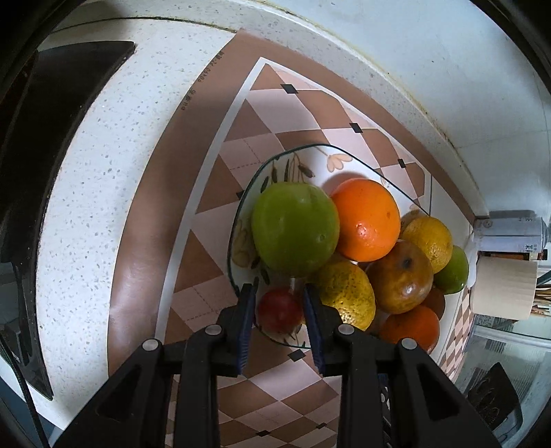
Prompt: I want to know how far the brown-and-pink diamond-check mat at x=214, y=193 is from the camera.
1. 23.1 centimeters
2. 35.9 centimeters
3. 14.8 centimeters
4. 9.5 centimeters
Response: 3

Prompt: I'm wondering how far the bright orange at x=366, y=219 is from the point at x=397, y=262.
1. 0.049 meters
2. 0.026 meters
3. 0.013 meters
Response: 1

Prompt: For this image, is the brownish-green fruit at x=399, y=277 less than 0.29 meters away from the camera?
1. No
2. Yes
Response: 2

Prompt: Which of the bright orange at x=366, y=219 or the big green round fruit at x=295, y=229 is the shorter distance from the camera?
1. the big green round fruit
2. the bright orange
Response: 1

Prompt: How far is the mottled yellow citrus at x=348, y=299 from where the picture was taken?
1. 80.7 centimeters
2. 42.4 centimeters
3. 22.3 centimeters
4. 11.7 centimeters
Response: 4

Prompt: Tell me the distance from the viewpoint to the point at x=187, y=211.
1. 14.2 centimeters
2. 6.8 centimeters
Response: 1

